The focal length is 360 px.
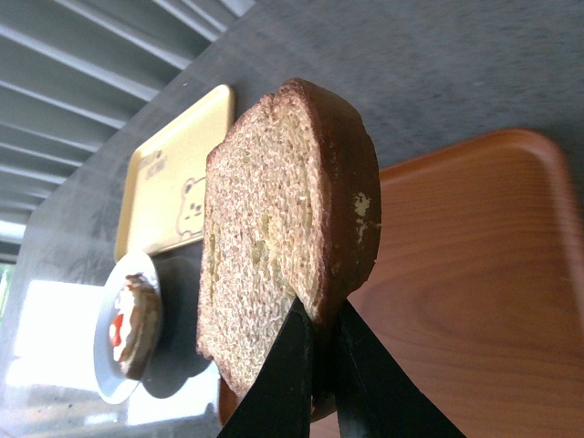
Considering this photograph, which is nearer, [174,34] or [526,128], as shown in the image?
[526,128]

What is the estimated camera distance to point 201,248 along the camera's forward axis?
1.507 ft

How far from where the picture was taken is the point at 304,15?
16.90 inches

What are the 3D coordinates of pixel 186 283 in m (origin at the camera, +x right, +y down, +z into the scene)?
(-0.135, 0.077, 0.464)

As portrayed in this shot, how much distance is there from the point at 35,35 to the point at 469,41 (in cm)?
63.5

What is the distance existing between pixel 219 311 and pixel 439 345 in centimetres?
15.8

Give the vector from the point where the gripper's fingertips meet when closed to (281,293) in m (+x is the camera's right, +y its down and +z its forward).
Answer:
(-0.011, -0.002, 0.005)

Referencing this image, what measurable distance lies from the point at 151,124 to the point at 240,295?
63.6 centimetres

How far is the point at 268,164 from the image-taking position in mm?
117

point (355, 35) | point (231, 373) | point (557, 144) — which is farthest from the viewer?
point (355, 35)

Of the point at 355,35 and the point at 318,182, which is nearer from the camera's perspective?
the point at 318,182

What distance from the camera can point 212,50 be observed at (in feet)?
1.899

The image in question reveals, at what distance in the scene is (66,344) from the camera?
2.362 feet

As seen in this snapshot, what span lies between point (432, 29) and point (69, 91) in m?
0.708

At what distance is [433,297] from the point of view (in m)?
0.245

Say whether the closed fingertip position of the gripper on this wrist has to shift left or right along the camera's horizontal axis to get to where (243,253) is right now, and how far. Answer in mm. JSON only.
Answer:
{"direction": "left", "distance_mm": 26}

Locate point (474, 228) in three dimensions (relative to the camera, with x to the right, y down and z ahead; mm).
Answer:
(120, 4, 237)

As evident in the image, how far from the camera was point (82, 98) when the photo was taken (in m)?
0.736

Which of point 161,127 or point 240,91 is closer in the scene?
point 240,91

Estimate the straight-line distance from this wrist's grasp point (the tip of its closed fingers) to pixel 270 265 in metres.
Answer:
0.021

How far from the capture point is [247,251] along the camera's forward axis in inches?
5.10

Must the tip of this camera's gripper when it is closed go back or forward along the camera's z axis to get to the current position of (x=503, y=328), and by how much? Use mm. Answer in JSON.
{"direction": "forward", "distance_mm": 113}

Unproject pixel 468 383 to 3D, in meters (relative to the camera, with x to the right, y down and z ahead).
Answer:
(0.107, 0.098, 0.219)

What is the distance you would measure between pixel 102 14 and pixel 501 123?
57.3 centimetres

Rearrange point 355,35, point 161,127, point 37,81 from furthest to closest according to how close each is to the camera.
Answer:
point 37,81, point 161,127, point 355,35

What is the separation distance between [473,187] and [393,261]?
0.075 metres

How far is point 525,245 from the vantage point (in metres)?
0.215
